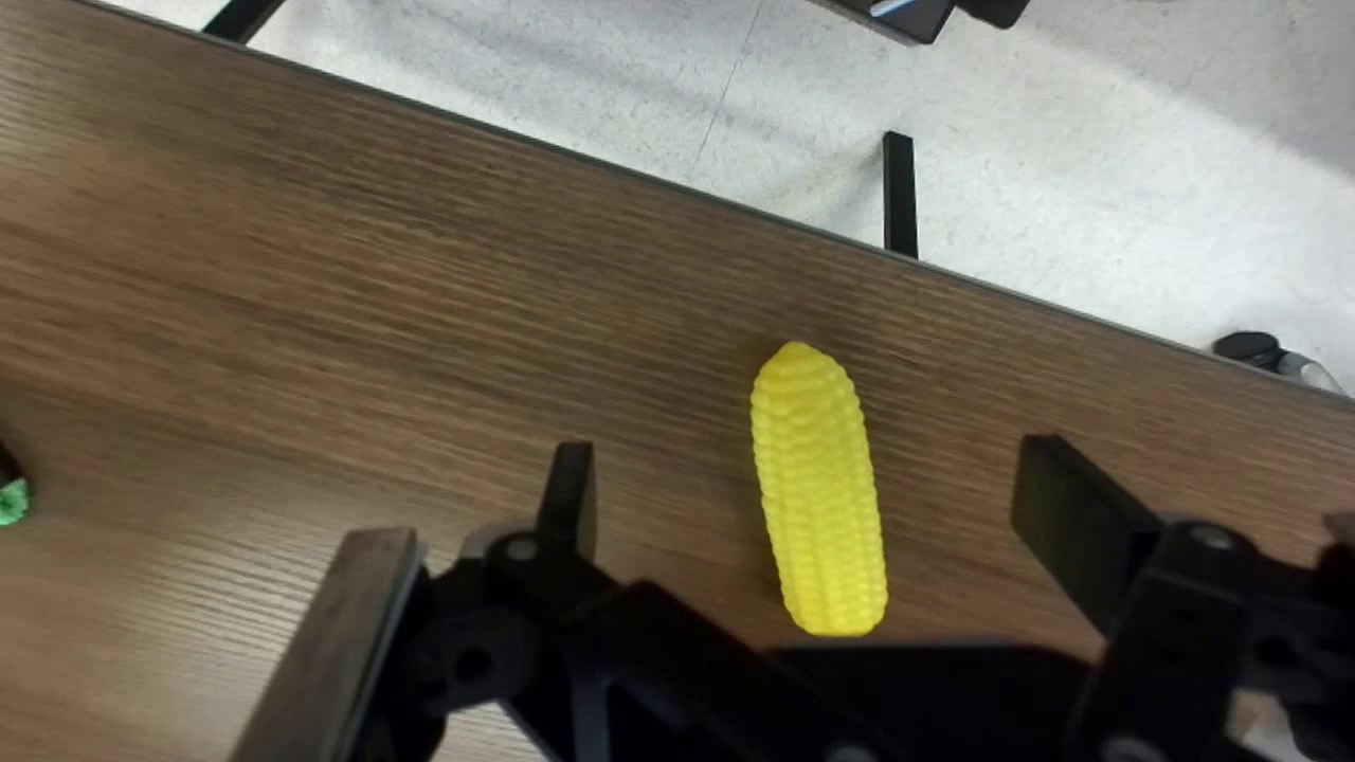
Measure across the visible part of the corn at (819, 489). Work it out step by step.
Physical span ≈ 3.3 cm
Edge pixels: (760, 499), (874, 481)
Span in pixels = √((874 − 760)² + (499 − 481)²) = 115 px
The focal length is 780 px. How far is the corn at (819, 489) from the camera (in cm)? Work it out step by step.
Distance = focal length × physical span ÷ span in pixels = 780 × 3.3 ÷ 115 = 22.4 cm
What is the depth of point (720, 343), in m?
0.234
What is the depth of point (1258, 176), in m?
0.921
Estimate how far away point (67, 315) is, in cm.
22.9
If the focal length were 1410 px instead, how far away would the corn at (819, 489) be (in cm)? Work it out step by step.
Distance = focal length × physical span ÷ span in pixels = 1410 × 3.3 ÷ 115 = 40.5 cm
